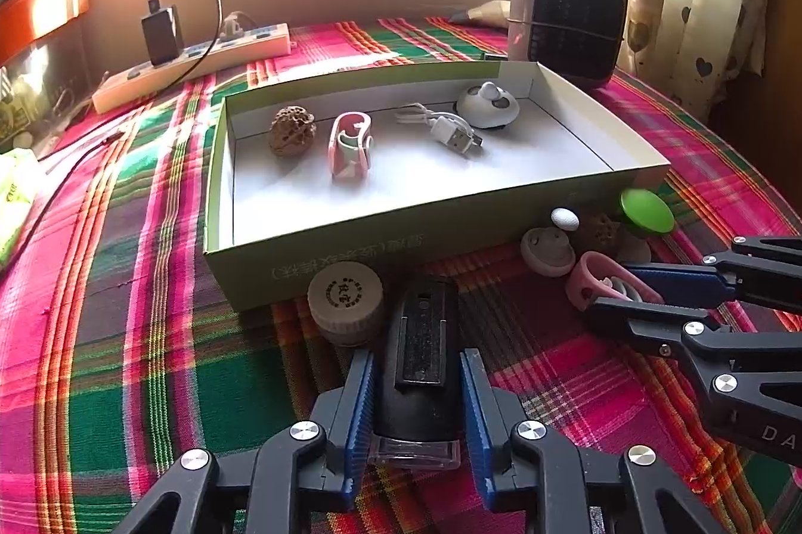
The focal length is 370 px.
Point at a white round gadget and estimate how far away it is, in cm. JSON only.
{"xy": [489, 103], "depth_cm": 22.9}
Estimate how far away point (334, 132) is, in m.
0.19
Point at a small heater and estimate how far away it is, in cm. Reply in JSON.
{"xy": [569, 18], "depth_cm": 25.8}
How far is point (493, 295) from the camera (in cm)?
15.2
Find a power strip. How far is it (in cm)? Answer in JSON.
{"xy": [195, 61], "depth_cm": 30.6}
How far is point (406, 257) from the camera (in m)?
0.15
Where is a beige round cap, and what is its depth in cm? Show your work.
Position in the image: (345, 300)
Edges: (310, 311), (383, 296)
Size in the image = sqrt((383 - 310)^2 + (311 - 296)^2) = 75 px
Real size ≈ 2.6 cm
Distance from the camera = focal length * real size / size in the image = 370 * 2.6 / 75 = 12.8 cm
